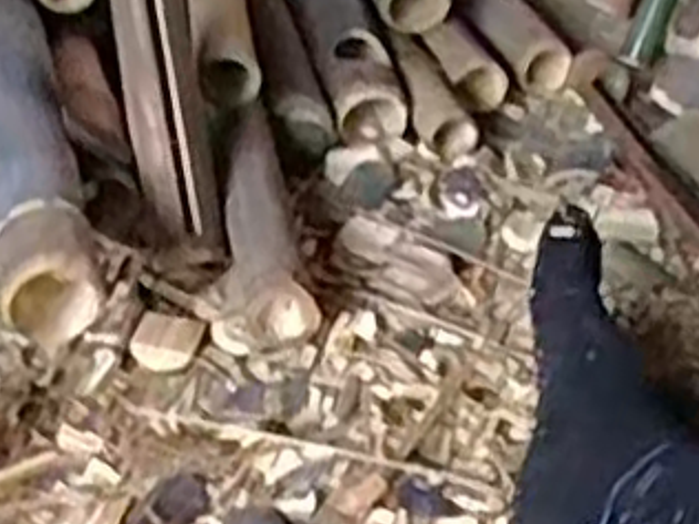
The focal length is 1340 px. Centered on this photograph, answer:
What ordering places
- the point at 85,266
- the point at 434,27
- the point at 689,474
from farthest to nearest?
the point at 434,27, the point at 85,266, the point at 689,474

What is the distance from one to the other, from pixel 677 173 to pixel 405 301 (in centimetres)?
28.4

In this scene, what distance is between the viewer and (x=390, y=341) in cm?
90.2

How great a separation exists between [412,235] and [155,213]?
19.6 cm

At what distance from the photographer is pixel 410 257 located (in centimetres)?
98.7

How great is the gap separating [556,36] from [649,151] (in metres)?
0.153

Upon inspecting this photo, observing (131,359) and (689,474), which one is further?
(131,359)

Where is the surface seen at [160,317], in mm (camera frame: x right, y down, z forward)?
(-128, 38, 908)

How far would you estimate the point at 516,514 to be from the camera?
0.775 metres

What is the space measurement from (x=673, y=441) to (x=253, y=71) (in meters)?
0.473

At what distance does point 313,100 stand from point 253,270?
0.816ft

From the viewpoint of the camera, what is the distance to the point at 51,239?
2.645 feet

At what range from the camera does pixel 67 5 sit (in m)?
1.087

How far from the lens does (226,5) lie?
3.559 ft

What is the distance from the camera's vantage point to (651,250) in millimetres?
1030

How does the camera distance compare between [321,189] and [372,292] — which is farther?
[321,189]

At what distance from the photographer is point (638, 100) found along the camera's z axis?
1.209m

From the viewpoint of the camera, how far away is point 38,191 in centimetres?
85.3

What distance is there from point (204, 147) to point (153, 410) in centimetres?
22.0

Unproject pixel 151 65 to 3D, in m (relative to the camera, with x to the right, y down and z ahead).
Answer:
(-0.143, -0.142, 0.964)

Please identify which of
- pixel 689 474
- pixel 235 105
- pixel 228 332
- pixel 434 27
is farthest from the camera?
pixel 434 27

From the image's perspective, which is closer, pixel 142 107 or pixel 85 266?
pixel 85 266

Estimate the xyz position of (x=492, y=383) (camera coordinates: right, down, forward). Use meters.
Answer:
(0.094, 0.080, 0.885)
